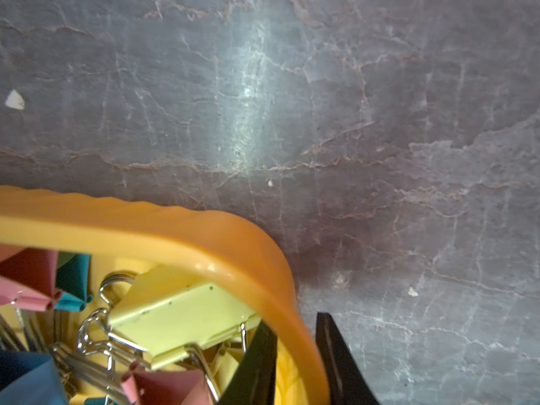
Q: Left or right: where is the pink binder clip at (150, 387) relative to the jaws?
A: left
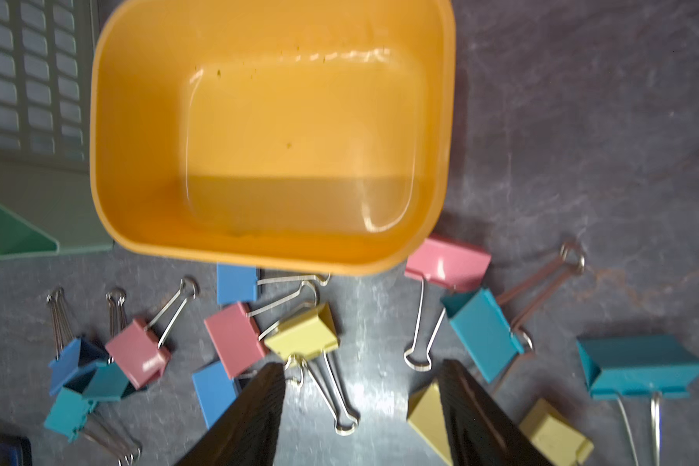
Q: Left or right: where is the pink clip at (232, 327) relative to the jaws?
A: left
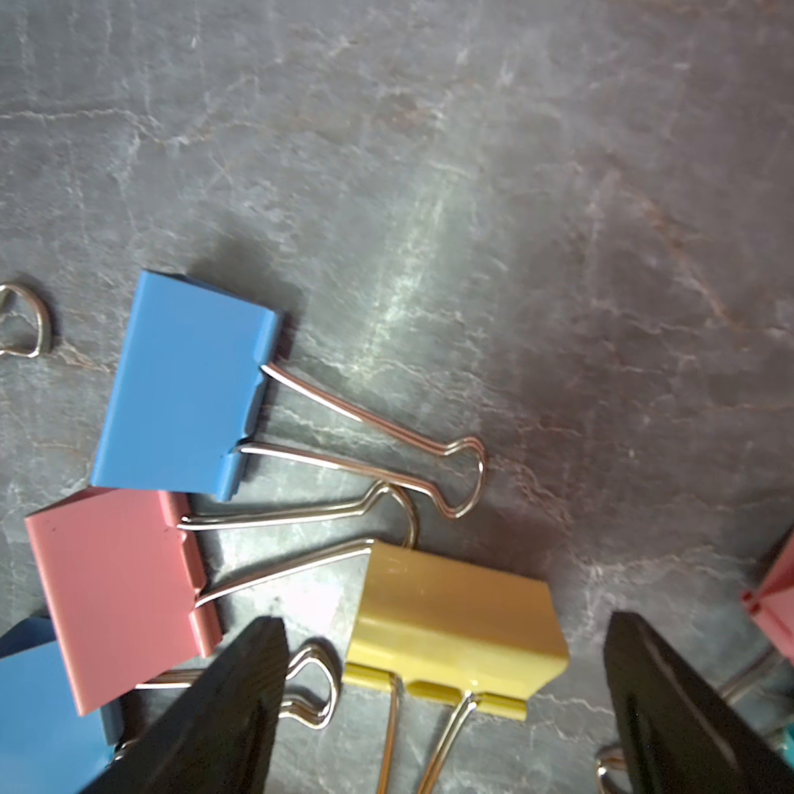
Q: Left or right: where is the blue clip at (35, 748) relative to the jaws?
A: left
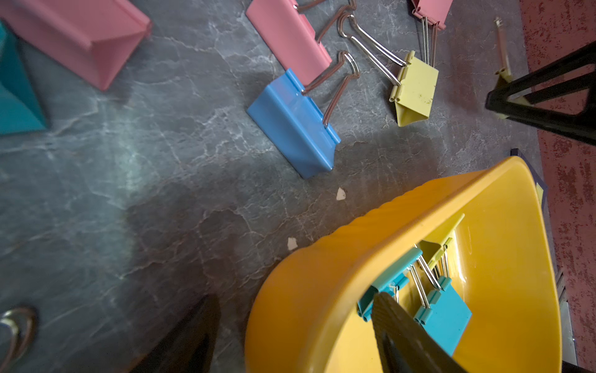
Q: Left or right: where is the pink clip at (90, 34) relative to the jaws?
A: left
